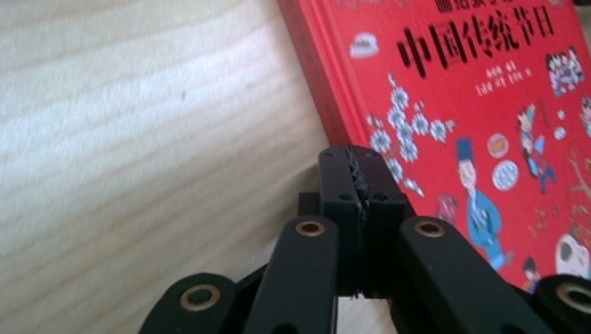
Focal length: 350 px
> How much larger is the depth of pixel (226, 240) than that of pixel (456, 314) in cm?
4.5 cm
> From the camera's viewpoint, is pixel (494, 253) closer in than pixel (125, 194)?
nope
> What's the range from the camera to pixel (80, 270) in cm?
8.0 cm
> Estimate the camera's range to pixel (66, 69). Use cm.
8.4 cm
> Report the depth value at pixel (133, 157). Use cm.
8.8 cm
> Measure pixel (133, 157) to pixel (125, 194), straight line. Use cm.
0.9 cm
